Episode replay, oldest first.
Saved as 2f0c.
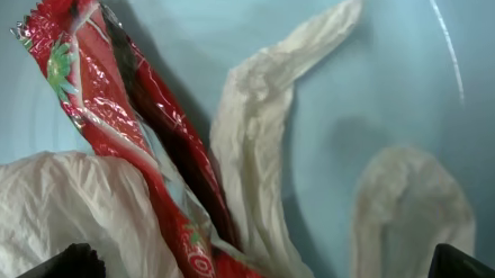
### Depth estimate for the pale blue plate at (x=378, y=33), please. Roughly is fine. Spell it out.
Eleven centimetres

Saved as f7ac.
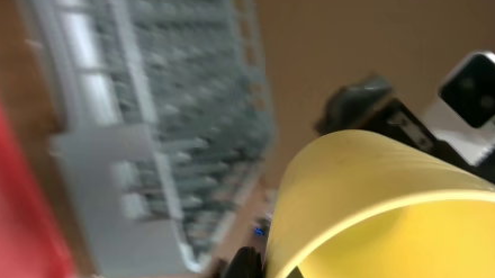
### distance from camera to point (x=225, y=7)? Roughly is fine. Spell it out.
Sixty-six centimetres

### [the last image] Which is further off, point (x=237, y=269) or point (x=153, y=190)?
Point (x=153, y=190)

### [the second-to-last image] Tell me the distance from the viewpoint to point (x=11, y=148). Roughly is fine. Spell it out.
Twelve centimetres

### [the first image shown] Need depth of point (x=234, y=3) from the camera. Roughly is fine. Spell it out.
Eleven centimetres

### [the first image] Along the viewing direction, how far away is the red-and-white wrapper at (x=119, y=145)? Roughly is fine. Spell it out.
Ten centimetres

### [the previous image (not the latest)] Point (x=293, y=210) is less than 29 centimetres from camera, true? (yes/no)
Yes

